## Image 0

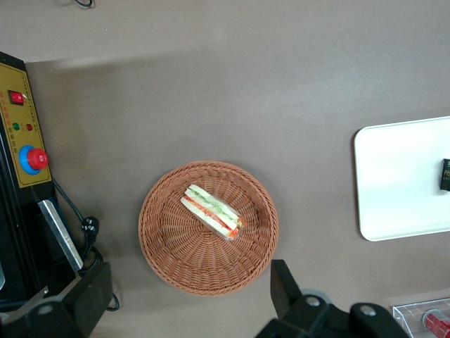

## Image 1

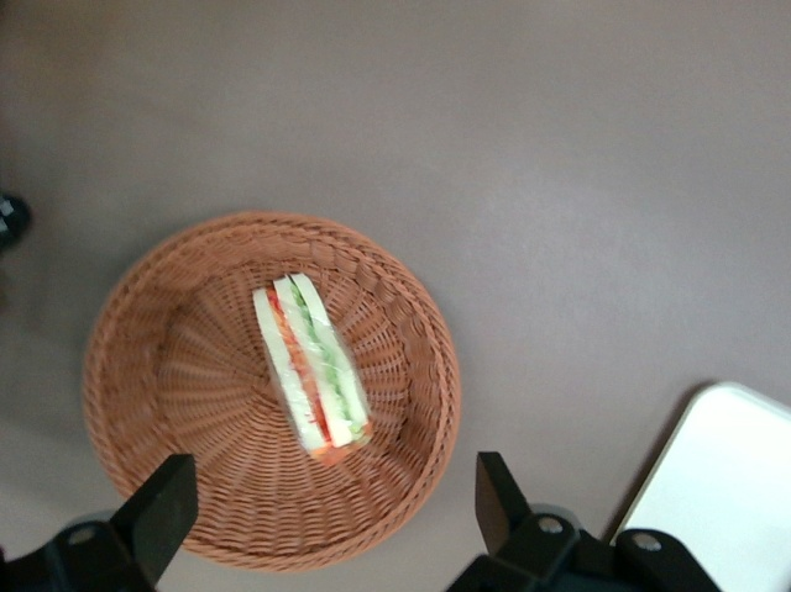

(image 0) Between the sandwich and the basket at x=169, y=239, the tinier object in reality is the sandwich.
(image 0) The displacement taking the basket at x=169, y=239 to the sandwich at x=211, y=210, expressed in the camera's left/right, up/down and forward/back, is 101 millimeters to the right, 78 millimeters up and 91 millimeters back.
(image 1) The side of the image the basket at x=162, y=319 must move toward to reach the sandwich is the right.
